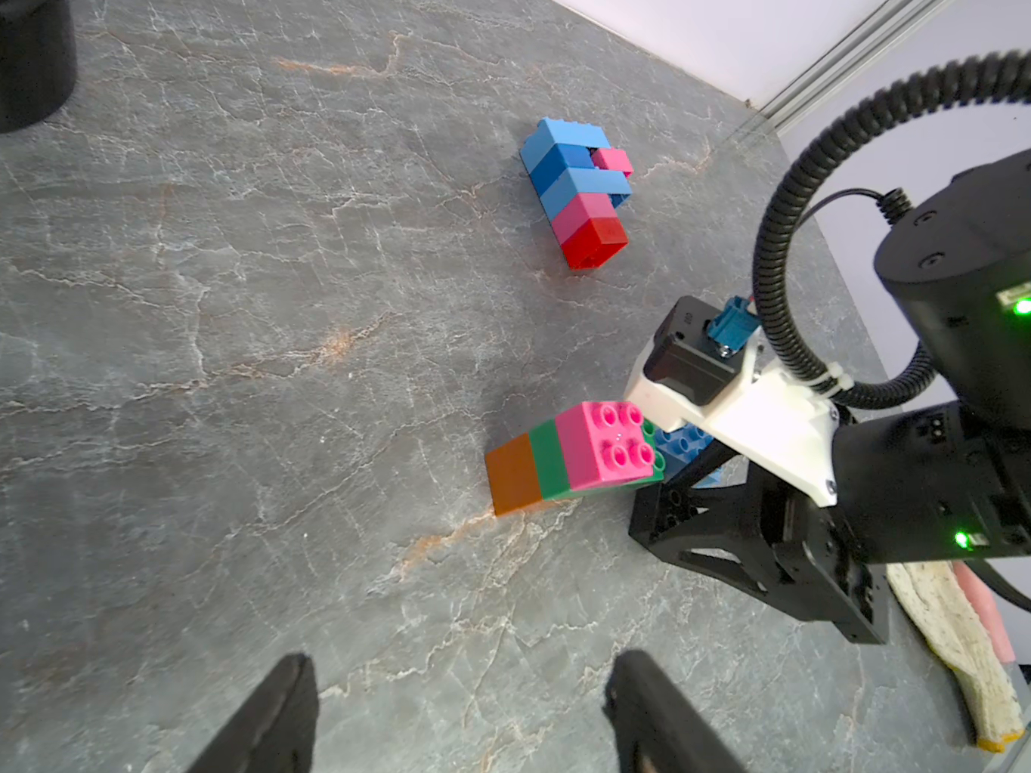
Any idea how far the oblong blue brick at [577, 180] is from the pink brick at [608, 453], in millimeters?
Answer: 220 mm
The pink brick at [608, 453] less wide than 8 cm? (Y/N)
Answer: Y
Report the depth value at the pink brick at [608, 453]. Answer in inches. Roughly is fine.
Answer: 8 in
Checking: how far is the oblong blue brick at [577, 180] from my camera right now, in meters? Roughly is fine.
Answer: 0.35 m
